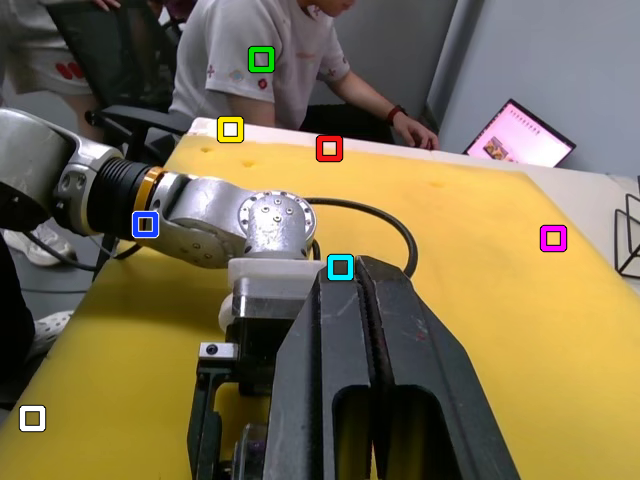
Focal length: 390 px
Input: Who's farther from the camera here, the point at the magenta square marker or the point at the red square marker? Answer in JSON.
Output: {"estimate": "point at the red square marker"}
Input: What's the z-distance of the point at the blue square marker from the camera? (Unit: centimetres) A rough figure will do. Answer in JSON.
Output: {"estimate_cm": 27}
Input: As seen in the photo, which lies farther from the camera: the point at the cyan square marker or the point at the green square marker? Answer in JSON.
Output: {"estimate": "point at the green square marker"}
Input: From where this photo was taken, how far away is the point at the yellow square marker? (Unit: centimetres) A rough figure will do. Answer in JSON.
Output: {"estimate_cm": 62}
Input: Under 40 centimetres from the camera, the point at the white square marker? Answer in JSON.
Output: {"estimate": true}
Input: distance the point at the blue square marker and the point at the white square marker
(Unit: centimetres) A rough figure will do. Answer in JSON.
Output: {"estimate_cm": 13}
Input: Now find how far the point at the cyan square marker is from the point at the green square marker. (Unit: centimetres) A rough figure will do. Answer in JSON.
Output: {"estimate_cm": 87}
